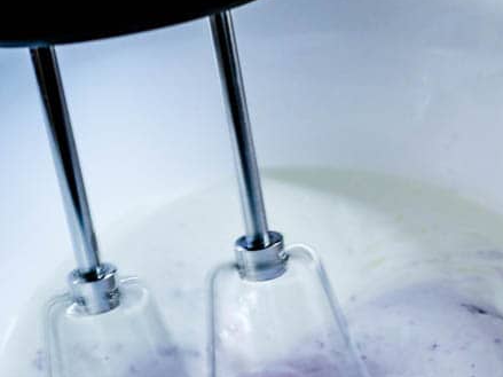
### Work out which of the spot at <339, 358> and the spot at <303, 68> is closer to the camera.
a) the spot at <339, 358>
b) the spot at <303, 68>
a

### The spot at <217, 222> and the beater shaft at <253, 207>: which is further from the camera?
a) the spot at <217, 222>
b) the beater shaft at <253, 207>
a

### quick q: the spot at <442, 144> under 90 cm from the cam?
a) No
b) Yes
b

### distance from the spot at <339, 358> to the beater shaft at <253, 207>?
a) 13.8 cm
b) 2.0 cm
c) 7.2 cm
d) 3.8 cm
c

### Length of the straight line joining the spot at <217, 222> and the spot at <442, 144>?
a) 9.7 cm
b) 5.7 cm
a

